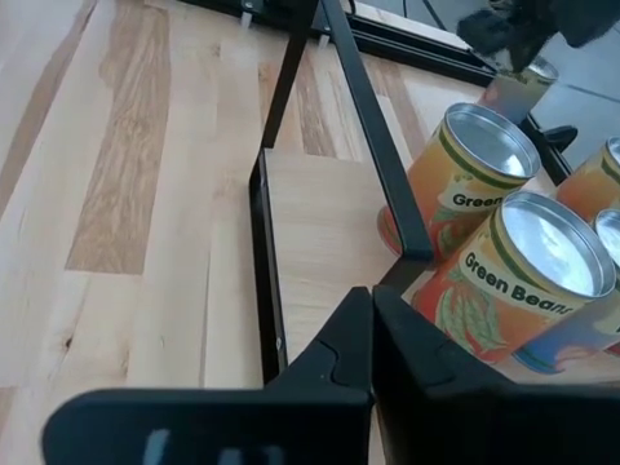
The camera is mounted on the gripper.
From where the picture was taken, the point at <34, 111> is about 0.338 m away.
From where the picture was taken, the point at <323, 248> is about 0.290 m away.
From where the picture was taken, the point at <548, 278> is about 0.190 m away.
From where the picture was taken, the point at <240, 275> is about 0.305 m away.
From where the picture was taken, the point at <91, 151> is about 0.332 m away.
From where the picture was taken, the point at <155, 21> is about 0.479 m away.
